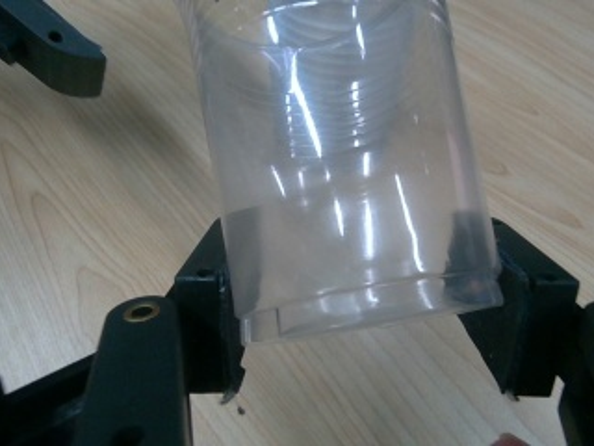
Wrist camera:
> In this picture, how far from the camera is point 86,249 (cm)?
Approx. 20.8 cm.
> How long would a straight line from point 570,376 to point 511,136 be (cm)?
Approx. 22.7 cm.
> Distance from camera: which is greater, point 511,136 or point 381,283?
Point 511,136.
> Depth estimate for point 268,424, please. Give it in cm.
Approx. 16.5 cm.
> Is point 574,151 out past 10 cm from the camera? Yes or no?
Yes.
